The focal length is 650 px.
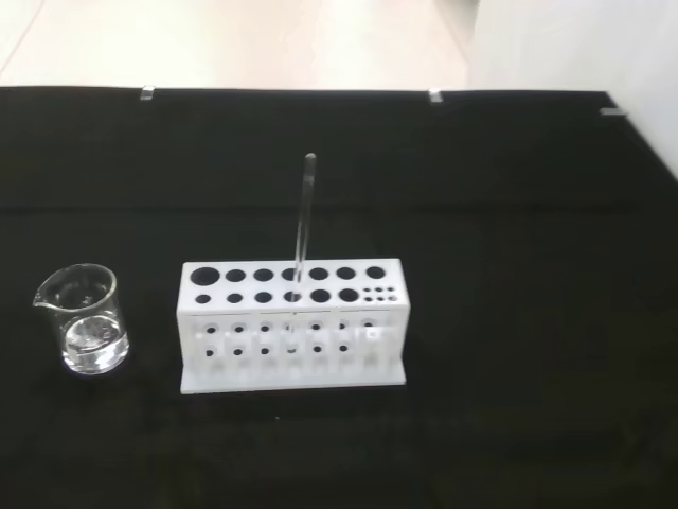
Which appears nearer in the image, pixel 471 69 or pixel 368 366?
pixel 368 366

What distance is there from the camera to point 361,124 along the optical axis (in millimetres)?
1071

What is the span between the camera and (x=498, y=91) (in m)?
1.191

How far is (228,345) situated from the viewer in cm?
65.1

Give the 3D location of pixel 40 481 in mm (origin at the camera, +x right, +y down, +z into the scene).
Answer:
(-266, 200, 576)

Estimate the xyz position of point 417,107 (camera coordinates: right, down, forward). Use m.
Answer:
(0.132, -0.257, 1.127)

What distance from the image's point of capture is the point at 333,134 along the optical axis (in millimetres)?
1043

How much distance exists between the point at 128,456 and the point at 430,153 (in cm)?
63.9

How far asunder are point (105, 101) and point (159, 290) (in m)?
0.461

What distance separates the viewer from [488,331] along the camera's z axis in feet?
2.445

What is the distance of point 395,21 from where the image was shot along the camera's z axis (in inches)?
124.54

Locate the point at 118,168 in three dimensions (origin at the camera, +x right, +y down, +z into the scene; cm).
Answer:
(-32.1, -12.5, 93.3)

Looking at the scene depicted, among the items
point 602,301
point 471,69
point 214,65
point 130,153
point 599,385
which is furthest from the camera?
point 214,65

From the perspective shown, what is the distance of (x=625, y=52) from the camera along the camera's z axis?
3.907 feet

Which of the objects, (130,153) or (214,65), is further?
(214,65)

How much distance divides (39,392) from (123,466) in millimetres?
125

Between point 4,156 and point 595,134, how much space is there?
926 mm

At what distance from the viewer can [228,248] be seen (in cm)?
82.1

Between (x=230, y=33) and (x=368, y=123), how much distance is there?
2.055m

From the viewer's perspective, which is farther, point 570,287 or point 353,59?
point 353,59

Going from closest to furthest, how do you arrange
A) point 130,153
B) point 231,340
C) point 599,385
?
point 231,340
point 599,385
point 130,153

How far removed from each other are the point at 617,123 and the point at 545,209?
12.61 inches

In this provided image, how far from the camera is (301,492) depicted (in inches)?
23.02
